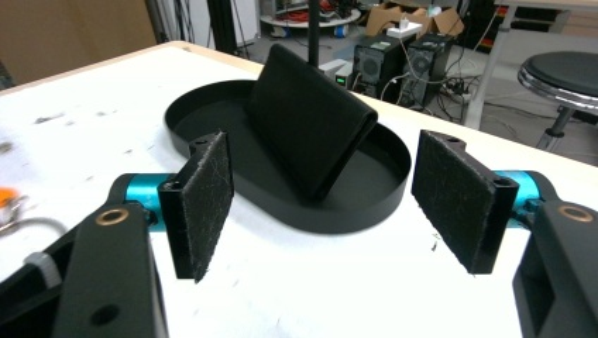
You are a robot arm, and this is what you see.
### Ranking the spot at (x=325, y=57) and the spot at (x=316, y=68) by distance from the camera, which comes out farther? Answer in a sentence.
Between the spot at (x=325, y=57) and the spot at (x=316, y=68), the one lying at greater depth is the spot at (x=325, y=57).

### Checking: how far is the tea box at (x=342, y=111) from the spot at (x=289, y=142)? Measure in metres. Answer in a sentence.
This image doesn't seem to have a tea box in it.

